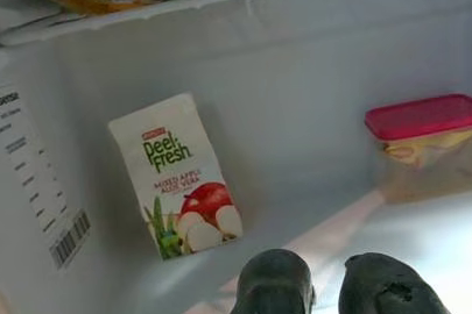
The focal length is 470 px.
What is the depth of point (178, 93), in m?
0.40
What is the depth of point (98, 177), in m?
0.40
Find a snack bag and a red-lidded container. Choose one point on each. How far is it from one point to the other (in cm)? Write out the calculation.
Snack bag: pixel (189, 211), depth ≈ 38.7 cm
Red-lidded container: pixel (430, 140), depth ≈ 39.0 cm
Gap in the image plane ≈ 20.8 cm
Depth gap = 39.0 - 38.7 = 0.3 cm
Distance = √(gap in the image plane² + depth gap²) = √(20.8² + 0.3²) = 20.8 cm
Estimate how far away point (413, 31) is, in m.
0.40
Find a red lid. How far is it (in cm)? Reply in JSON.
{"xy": [417, 118], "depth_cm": 40.7}
